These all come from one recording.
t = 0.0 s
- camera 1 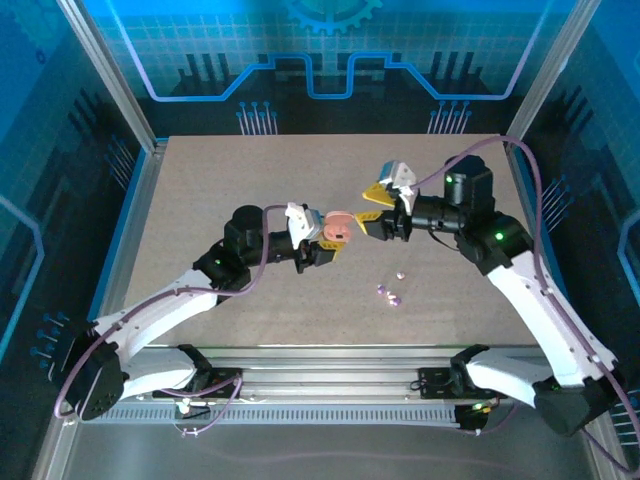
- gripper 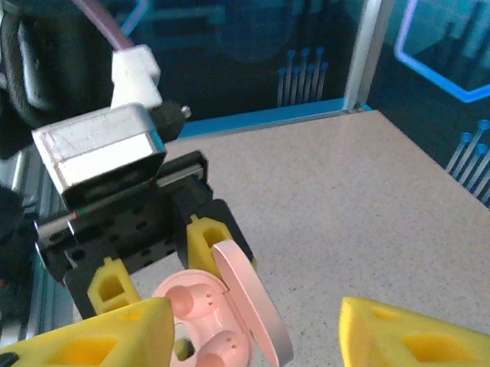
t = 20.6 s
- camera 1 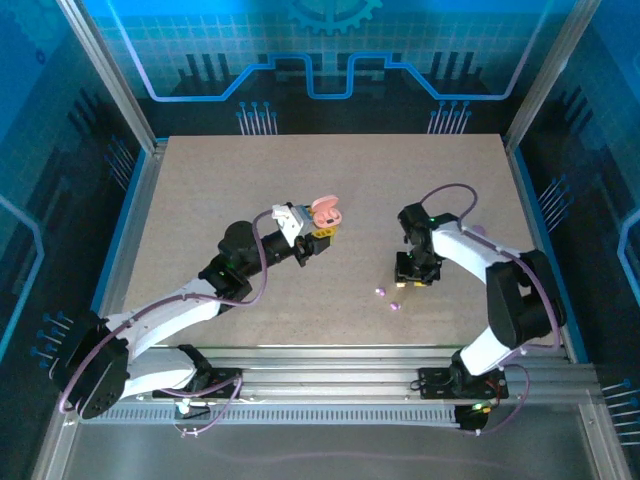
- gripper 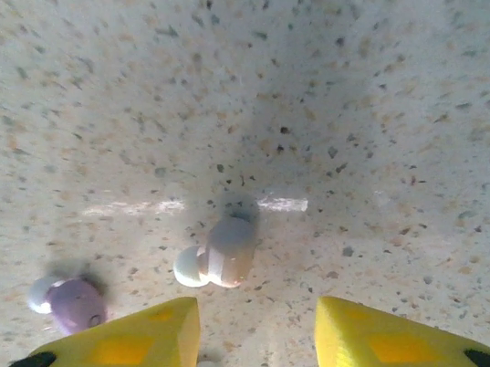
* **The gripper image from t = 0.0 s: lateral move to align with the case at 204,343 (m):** left: 0.022
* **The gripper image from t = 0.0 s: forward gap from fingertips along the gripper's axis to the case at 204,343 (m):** 0.041
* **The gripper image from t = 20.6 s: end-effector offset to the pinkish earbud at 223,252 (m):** left: 0.009; up: 0.012; forward: 0.011
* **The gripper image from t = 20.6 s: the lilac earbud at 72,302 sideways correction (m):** left: 0.060
